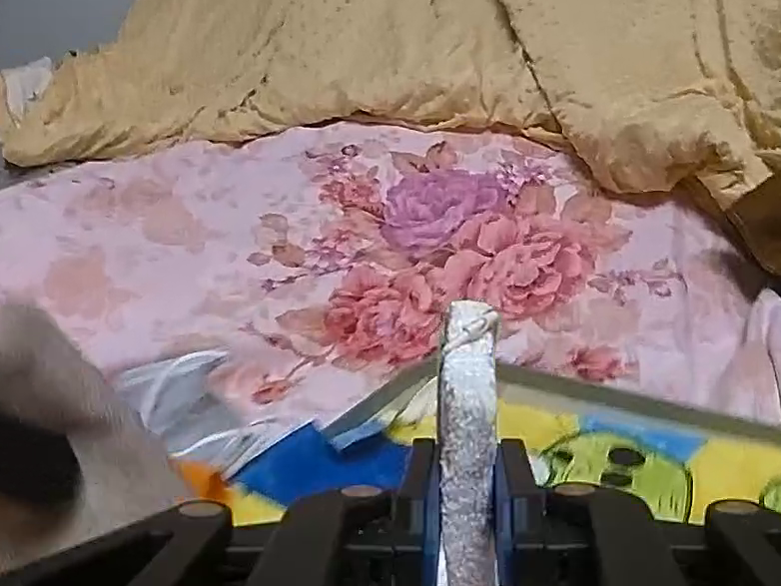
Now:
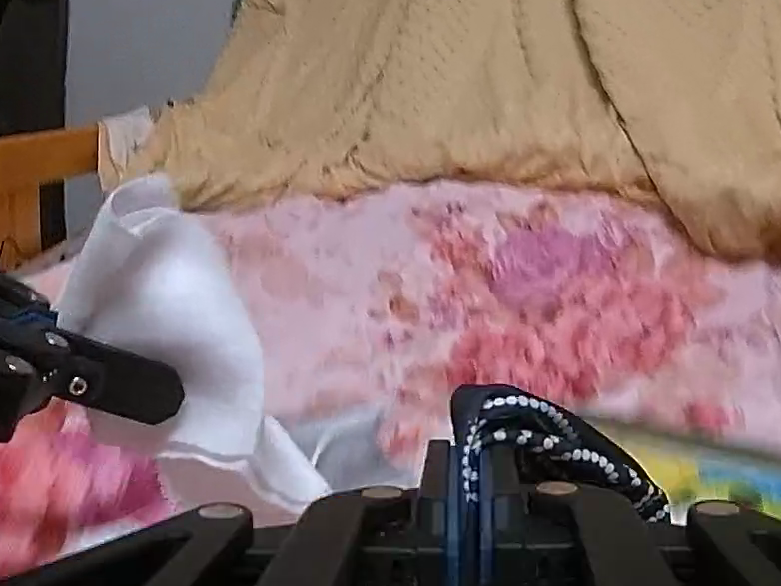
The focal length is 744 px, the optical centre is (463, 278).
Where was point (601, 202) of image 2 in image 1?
[503, 142]
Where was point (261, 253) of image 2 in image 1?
[145, 199]
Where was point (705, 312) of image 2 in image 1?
[606, 256]
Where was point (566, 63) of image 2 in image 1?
[474, 2]
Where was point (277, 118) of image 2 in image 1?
[181, 66]
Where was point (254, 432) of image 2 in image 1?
moved
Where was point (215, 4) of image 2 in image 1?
out of view
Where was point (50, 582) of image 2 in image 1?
on the gripper
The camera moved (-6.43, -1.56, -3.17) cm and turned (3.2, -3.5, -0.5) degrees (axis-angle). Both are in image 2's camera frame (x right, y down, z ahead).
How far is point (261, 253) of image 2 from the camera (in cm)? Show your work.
In image 1: (145, 199)
Lens distortion: too large to triangulate
Estimated depth ≈ 73.0 cm
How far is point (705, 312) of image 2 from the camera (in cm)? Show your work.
In image 1: (606, 256)
Lens distortion: too large to triangulate
Estimated depth ≈ 71.9 cm
